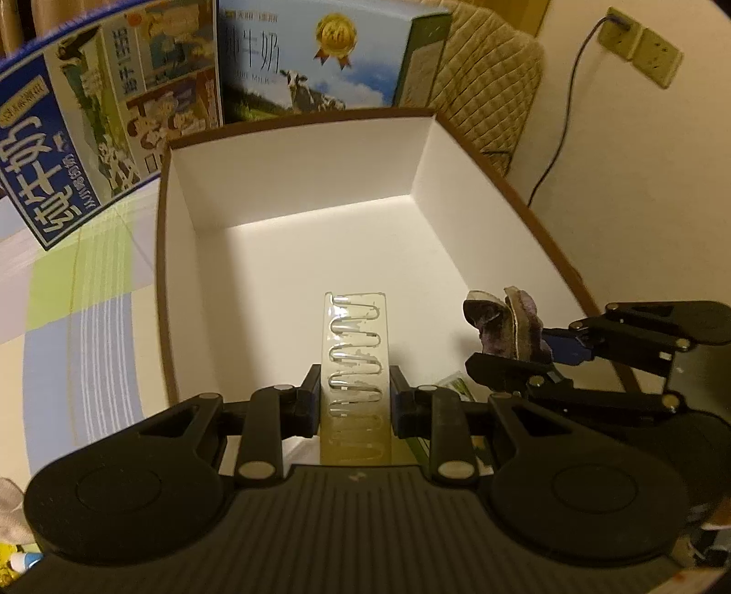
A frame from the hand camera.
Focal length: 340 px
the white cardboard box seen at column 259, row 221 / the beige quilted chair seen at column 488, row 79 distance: 504 mm
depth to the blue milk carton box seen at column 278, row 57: 304 mm
